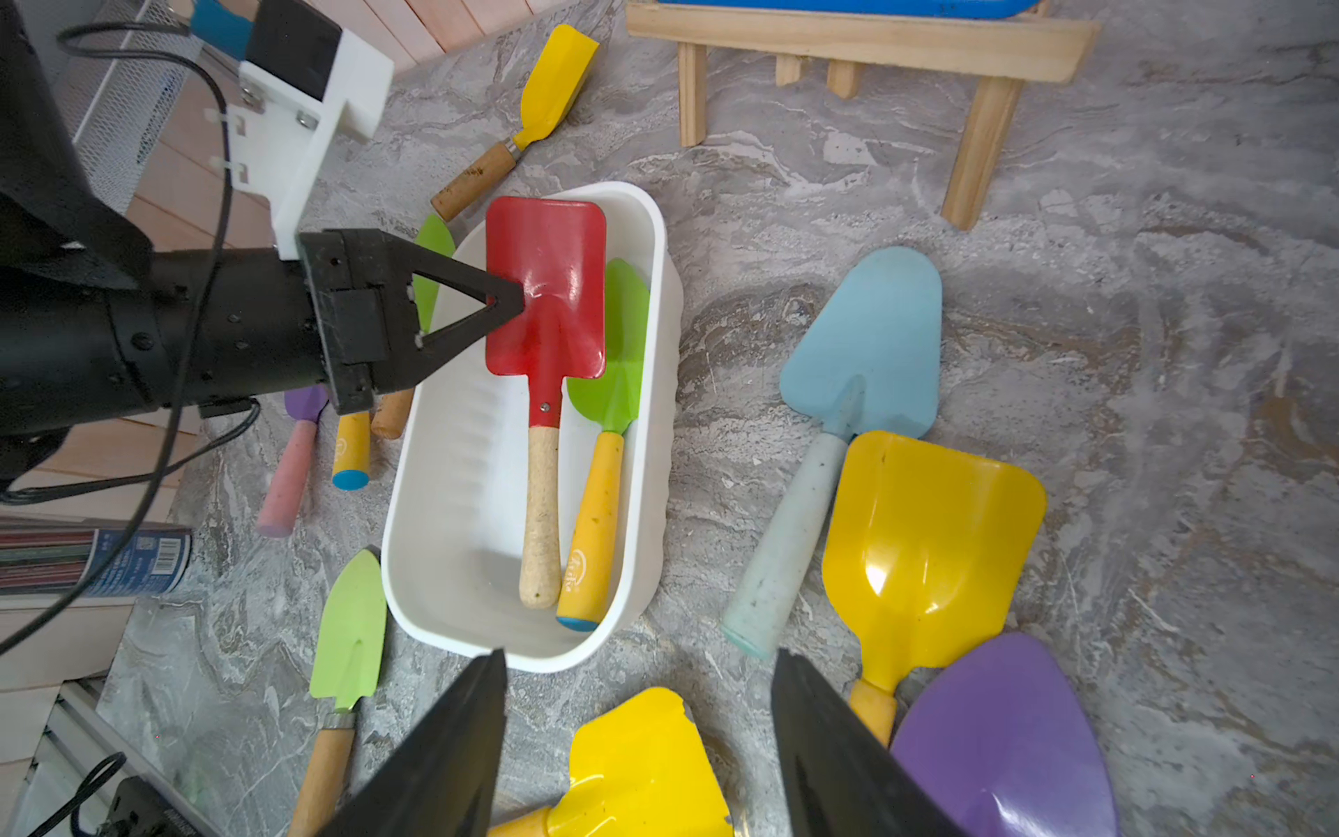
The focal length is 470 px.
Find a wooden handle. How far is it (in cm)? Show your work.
Pixel: (495, 164)
Edges: (438, 213), (510, 151)
Apparent span = sqrt((510 - 438)^2 + (213 - 151)^2) = 95 px
Actual span: about 8.0 cm
Distance from the camera = focal length * actual span / apparent span = 470 * 8.0 / 95 = 39.6 cm
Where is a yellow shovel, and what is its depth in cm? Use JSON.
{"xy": [936, 513], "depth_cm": 20.4}
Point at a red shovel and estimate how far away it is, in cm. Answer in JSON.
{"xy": [546, 236], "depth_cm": 24.7}
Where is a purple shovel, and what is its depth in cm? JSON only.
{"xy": [992, 745], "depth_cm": 18.0}
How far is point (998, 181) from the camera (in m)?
0.24
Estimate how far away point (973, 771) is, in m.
0.18
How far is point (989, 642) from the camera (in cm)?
18.6
